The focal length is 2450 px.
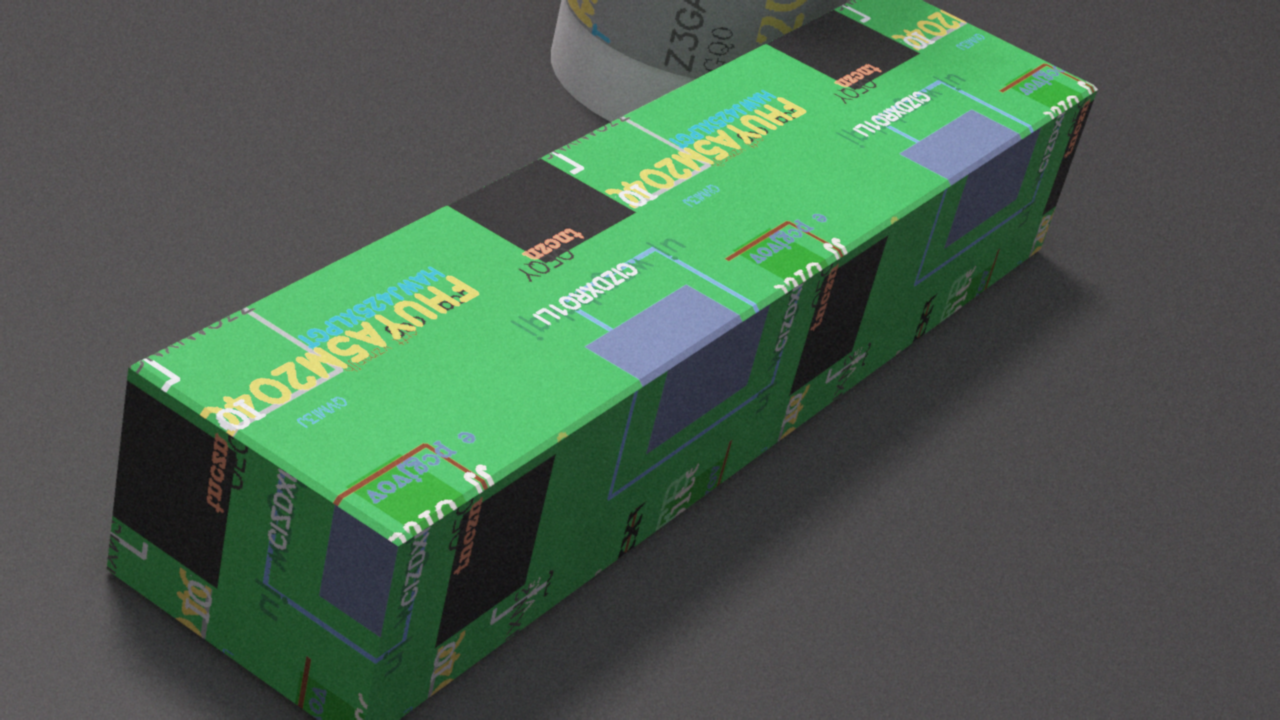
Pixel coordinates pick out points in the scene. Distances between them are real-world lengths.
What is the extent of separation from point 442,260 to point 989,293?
13.6 cm

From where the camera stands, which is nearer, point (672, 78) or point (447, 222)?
point (447, 222)

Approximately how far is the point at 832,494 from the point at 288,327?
0.335ft

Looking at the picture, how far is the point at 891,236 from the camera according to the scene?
1.314 ft

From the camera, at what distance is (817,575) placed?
37.9 cm

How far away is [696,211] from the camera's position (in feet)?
1.27

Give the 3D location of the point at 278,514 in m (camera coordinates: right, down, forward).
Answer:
(-0.047, 0.020, 0.318)

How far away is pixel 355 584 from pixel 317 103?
0.557ft

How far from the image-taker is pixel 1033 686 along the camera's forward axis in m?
0.37

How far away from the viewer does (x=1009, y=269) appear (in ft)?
1.52

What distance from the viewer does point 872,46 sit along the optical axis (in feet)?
1.47

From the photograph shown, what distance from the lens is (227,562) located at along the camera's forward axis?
1.078 ft

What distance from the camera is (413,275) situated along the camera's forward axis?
1.167 ft

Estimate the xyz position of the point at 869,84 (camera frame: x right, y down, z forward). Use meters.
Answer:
(0.041, -0.049, 0.435)

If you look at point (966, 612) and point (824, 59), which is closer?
point (966, 612)

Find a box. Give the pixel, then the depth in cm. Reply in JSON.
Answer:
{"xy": [576, 352], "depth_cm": 34.8}

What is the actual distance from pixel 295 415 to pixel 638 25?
16.8 centimetres

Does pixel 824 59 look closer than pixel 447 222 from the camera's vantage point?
No
